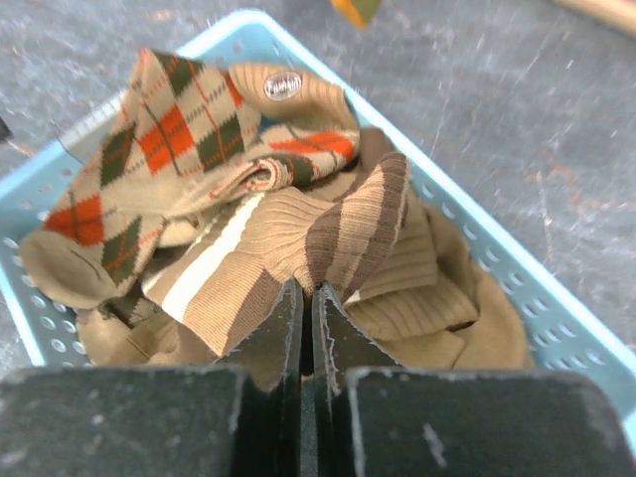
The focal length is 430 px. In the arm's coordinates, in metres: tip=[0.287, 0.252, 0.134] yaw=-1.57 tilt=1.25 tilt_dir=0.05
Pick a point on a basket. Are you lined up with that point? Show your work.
Basket: pixel (574, 345)
Where the gripper would land, going straight down: (341, 339)
Offset right in the image ≈ 0.109 m
Offset up in the image ≈ -0.014 m
Image right, in the arm's axes = (cos(yaw), sin(yaw)) = (cos(-1.57), sin(-1.57)) = (0.001, -1.000)
Image up, in the arm's axes = (-sin(yaw), cos(yaw)) = (1.000, 0.001)
Move = offset right × image right + offset up × image up = 0.109 × (0.001, -1.000) + (-0.014) × (1.000, 0.001) = (-0.014, -0.109) m
New position = tip + move = (0.287, 0.252) + (-0.014, -0.109) = (0.273, 0.143) m
Distance to move = √((-0.014)² + (-0.109)²) = 0.110 m
Lined up (within 0.02 m)? 0.110 ≥ 0.02, so no
